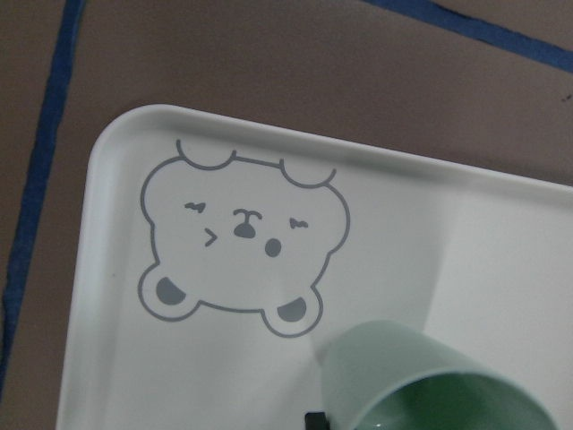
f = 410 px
The distance separating the tray at (117, 179) and the point at (275, 365) is roughly 122mm.
The point at (22, 289) is at a depth of 200mm.
The picture puts the tray at (117, 179) at a depth of 193mm.
The point at (168, 122) sits 190mm from the camera.
